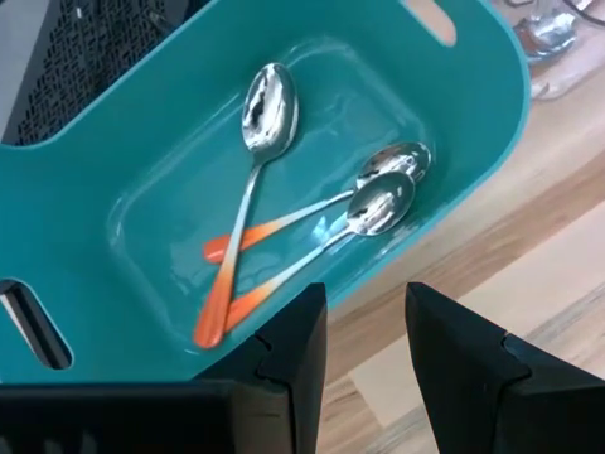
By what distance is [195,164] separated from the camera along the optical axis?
311 mm

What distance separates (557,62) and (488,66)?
129 mm

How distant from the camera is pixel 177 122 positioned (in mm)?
298

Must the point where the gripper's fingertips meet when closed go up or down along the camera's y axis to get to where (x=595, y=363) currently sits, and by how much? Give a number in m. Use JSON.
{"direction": "down", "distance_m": 0.068}

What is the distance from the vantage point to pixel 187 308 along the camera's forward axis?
30.1 cm

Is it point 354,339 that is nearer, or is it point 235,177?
point 354,339

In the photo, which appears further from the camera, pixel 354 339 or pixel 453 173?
pixel 354 339

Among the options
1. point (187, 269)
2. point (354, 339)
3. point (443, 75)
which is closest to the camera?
point (443, 75)

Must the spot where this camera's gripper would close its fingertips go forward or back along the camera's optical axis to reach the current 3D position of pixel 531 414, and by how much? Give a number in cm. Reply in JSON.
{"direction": "back", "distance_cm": 5.8}

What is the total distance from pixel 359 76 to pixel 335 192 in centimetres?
8.7

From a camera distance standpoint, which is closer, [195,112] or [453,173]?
[453,173]

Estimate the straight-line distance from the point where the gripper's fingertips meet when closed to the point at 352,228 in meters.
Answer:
0.174

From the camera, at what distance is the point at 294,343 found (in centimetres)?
7.1

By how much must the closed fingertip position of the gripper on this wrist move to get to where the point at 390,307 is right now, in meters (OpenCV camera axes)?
(0.043, 0.035, 0.169)

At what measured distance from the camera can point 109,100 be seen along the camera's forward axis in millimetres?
254

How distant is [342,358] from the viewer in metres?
0.280

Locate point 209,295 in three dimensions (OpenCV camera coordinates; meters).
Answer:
(-0.066, 0.049, 0.295)

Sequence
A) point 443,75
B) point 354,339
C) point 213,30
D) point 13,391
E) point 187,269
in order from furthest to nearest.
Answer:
1. point 187,269
2. point 354,339
3. point 213,30
4. point 443,75
5. point 13,391

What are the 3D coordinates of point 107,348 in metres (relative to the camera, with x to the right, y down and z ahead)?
(-0.120, 0.075, 0.258)

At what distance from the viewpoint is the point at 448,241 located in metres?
0.275

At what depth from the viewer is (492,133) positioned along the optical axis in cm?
19.1

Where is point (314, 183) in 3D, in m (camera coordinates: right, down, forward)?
(0.009, -0.031, 0.295)

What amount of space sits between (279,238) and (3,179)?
16.8cm

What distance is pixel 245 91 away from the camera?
1.012 ft

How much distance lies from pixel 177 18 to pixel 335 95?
0.468 m

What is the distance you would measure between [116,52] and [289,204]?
52.7 centimetres

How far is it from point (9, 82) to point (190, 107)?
1449mm
